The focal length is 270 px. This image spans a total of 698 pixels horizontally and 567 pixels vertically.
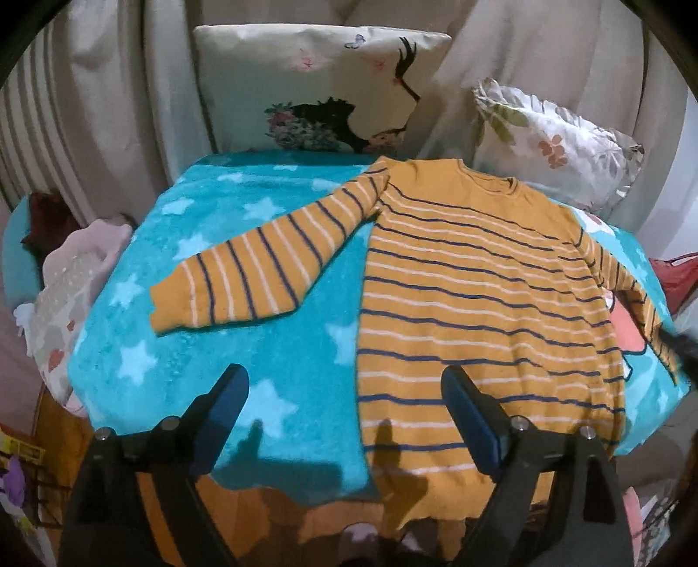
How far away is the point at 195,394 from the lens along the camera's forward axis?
0.205 metres

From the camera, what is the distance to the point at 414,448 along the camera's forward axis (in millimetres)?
181

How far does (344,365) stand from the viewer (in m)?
0.233

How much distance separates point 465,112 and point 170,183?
2.081 ft

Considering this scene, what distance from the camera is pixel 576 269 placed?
308 mm

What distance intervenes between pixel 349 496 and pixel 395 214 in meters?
0.324

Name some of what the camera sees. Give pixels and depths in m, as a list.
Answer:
- sweater [476,297]: 0.271 m

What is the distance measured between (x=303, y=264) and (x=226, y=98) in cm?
33.7

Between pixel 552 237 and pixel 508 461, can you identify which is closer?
pixel 508 461

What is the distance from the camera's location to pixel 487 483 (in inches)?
6.20

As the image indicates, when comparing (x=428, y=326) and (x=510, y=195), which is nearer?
(x=428, y=326)

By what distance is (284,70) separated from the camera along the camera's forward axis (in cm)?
27.7

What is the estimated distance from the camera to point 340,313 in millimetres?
264

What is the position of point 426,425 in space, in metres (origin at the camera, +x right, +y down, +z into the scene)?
(0.066, 0.109, 0.192)

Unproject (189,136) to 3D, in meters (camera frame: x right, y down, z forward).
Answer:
(-0.318, -0.316, 0.411)

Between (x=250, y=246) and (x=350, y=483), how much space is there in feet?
0.875

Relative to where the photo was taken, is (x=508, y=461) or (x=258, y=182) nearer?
(x=508, y=461)

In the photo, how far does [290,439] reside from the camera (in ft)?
0.628
